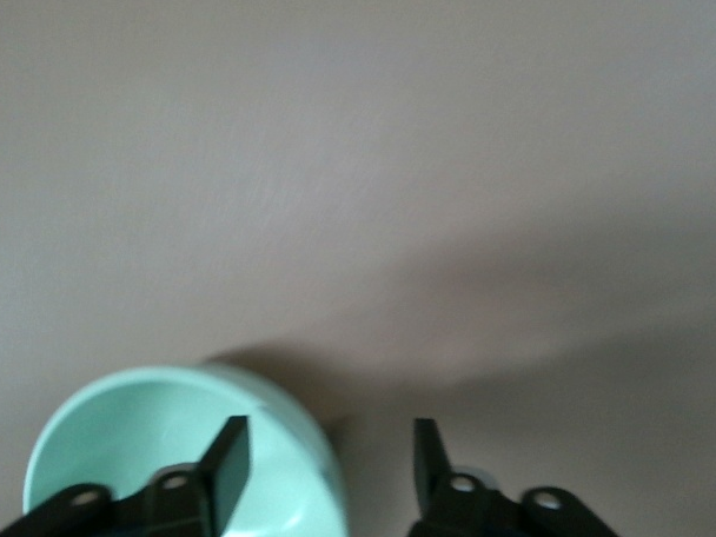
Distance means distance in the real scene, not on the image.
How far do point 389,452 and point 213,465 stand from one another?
11.5 cm

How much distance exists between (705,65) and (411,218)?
131 mm

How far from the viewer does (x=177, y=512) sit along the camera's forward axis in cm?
10.1

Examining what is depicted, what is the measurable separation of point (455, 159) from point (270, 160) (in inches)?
3.32

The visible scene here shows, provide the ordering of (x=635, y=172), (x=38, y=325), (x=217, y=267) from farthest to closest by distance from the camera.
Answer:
(x=38, y=325) → (x=217, y=267) → (x=635, y=172)

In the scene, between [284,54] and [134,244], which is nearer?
[284,54]

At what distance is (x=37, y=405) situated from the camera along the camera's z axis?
25.0 centimetres

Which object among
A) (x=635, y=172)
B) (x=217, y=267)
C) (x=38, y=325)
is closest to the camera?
(x=635, y=172)

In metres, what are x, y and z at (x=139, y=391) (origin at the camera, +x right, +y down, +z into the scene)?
(-0.098, 0.055, 0.203)

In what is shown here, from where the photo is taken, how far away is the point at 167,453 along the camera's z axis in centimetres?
22.3

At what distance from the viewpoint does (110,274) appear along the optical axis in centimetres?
23.4

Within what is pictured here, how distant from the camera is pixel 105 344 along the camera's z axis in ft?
0.783

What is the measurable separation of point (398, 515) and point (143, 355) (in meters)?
0.153

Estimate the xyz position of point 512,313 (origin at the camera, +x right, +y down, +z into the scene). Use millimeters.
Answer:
(69, 20, 202)

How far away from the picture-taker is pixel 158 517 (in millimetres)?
99

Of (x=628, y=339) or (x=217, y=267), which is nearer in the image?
(x=628, y=339)

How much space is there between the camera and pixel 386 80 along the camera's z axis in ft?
0.658

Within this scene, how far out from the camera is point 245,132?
0.701ft

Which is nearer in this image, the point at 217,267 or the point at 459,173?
the point at 459,173

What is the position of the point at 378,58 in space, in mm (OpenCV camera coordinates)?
(9, -92, 200)

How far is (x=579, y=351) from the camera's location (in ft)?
0.652

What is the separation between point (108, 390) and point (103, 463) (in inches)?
1.76

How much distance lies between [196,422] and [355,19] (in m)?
0.201
